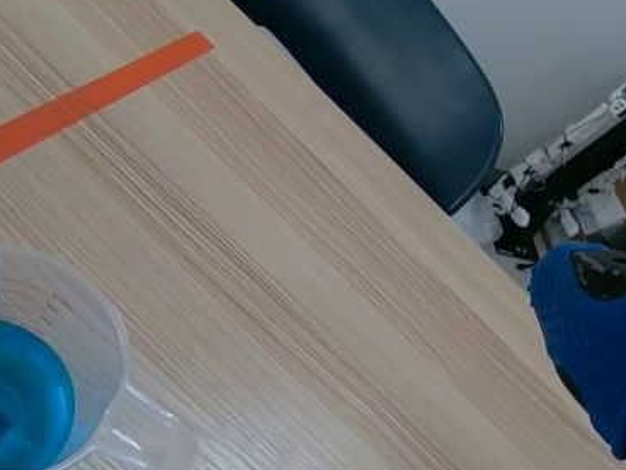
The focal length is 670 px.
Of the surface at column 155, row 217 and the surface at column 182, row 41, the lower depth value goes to the surface at column 155, row 217.
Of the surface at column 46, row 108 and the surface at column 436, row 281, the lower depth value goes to the surface at column 46, row 108.
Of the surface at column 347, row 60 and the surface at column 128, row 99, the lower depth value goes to the surface at column 128, row 99.
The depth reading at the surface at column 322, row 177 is 51.5 centimetres.
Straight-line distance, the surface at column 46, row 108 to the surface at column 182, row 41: 13.7 centimetres.
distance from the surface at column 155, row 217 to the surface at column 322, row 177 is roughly 15.0 centimetres
